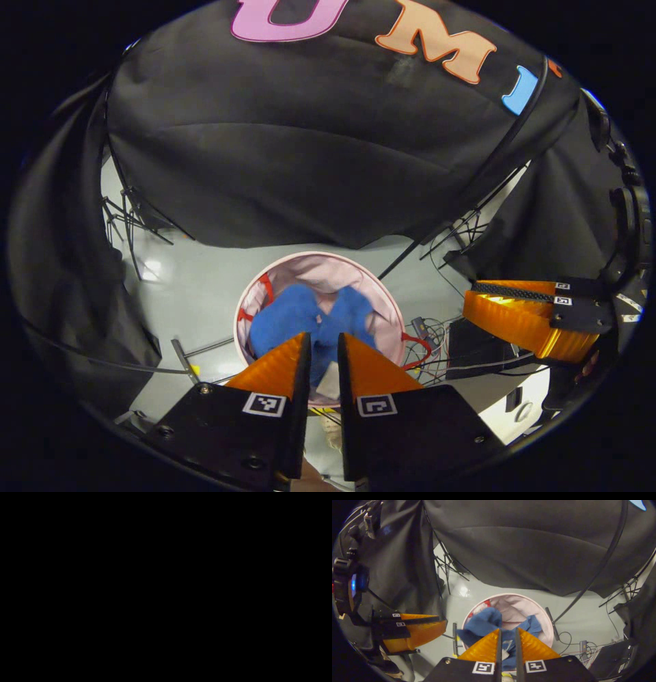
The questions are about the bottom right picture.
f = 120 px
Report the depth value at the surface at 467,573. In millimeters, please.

Roughly 1224 millimeters.

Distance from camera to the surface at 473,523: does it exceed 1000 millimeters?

No.

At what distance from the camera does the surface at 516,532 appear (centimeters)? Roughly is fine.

Roughly 51 centimeters.

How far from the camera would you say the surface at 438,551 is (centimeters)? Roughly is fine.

Roughly 93 centimeters.

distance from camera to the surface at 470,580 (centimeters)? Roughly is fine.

Roughly 119 centimeters.

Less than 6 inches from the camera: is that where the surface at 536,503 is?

No.

